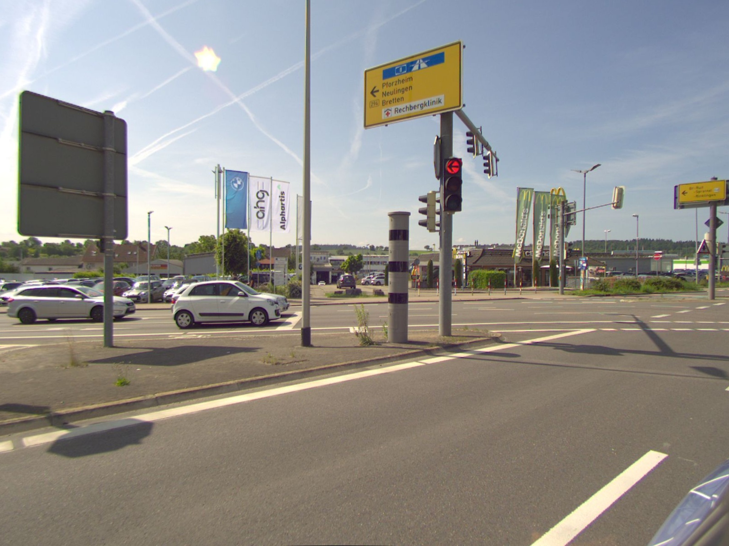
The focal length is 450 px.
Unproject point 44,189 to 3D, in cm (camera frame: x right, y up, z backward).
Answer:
(-661, 166, -898)

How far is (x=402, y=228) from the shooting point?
886cm

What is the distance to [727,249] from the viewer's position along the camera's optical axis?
5190cm

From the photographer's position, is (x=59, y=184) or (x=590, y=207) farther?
(x=590, y=207)

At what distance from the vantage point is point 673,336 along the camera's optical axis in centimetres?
1074

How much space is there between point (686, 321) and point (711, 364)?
24.1 feet

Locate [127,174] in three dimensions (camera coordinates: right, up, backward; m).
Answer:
(-5.71, 2.29, -10.58)

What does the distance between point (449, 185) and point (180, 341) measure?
7313 mm

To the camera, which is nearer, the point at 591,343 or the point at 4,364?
the point at 4,364

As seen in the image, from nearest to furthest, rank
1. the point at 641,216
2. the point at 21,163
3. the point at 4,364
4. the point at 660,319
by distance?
1. the point at 4,364
2. the point at 21,163
3. the point at 660,319
4. the point at 641,216

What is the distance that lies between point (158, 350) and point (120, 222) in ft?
11.0

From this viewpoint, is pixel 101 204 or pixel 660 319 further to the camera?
pixel 660 319

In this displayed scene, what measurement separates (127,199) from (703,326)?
15.2 metres

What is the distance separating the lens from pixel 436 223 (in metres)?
10.3

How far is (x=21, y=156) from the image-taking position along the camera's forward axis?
8576mm

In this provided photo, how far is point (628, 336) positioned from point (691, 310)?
31.5 feet

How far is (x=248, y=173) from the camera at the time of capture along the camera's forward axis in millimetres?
29370

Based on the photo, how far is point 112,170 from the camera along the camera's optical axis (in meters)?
10.0

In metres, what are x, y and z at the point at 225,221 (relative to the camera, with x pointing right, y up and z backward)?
(-8.63, 3.05, -27.62)

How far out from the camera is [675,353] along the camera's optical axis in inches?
334

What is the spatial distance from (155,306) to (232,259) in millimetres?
6560

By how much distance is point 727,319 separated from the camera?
14.6 metres

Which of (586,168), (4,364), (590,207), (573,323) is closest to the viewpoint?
(4,364)
